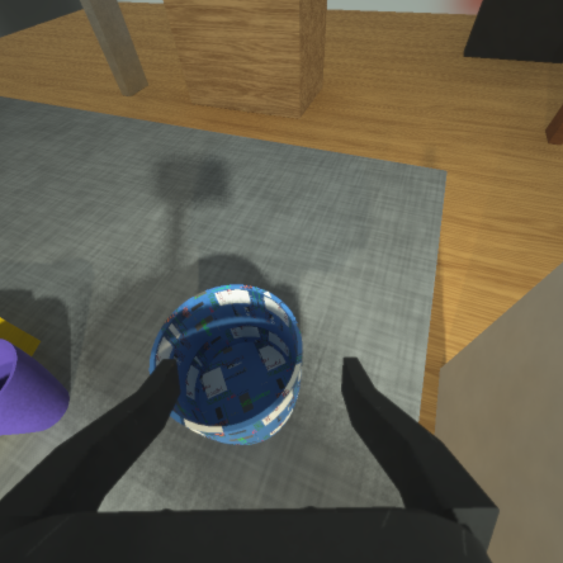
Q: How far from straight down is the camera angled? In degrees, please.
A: 35
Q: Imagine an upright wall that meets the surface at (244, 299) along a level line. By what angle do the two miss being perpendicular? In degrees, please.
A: 90
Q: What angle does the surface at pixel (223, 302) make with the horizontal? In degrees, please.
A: 90
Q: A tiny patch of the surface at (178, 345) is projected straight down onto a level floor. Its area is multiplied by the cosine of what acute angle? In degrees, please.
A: 89
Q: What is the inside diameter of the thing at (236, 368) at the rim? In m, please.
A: 0.086
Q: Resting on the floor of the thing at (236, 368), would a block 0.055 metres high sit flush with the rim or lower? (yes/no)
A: Yes.
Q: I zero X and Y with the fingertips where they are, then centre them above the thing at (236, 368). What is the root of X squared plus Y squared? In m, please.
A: 0.032
